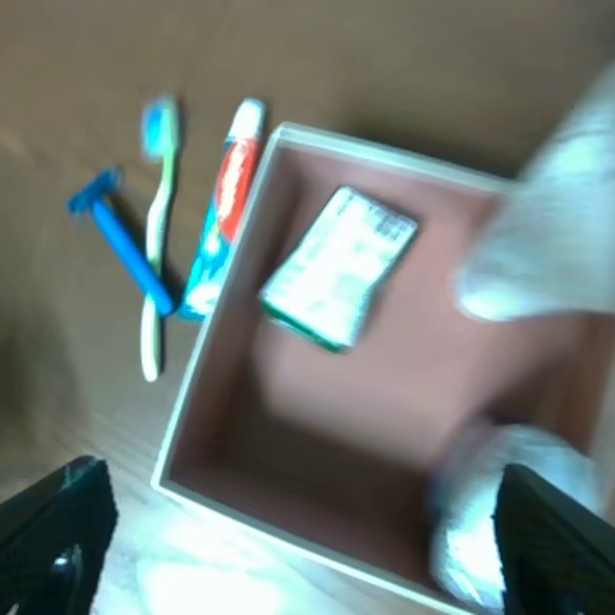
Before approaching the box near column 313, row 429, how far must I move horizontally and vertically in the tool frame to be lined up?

Right by 1.0 cm / down by 14.6 cm

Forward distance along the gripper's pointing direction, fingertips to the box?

21.4 cm

